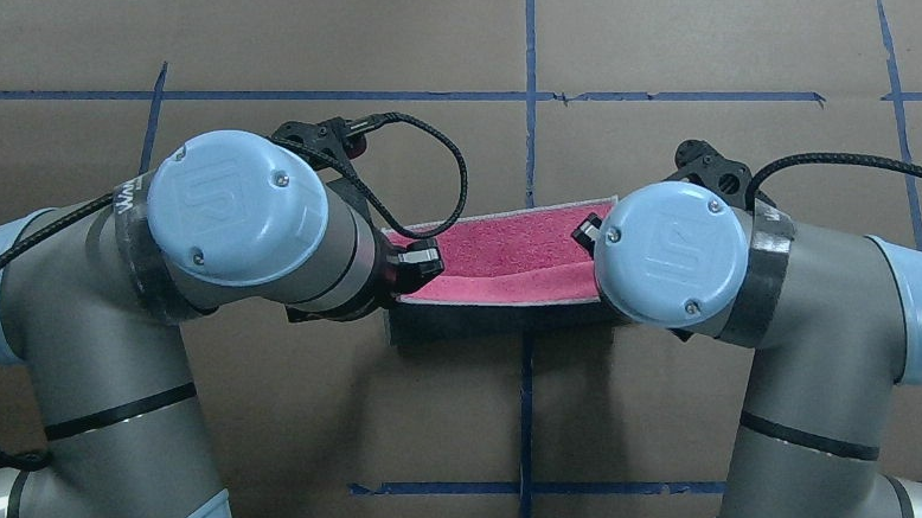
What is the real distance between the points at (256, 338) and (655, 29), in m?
0.533
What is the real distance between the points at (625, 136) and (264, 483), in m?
0.489
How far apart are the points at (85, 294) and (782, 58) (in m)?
0.732
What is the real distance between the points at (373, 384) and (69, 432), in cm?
38.6
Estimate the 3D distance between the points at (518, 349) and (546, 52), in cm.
32.9
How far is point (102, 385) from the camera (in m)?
0.417
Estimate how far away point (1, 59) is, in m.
0.902
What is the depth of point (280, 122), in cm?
88.6
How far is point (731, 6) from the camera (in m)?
0.940
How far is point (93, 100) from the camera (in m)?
0.893
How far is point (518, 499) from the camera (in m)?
0.752
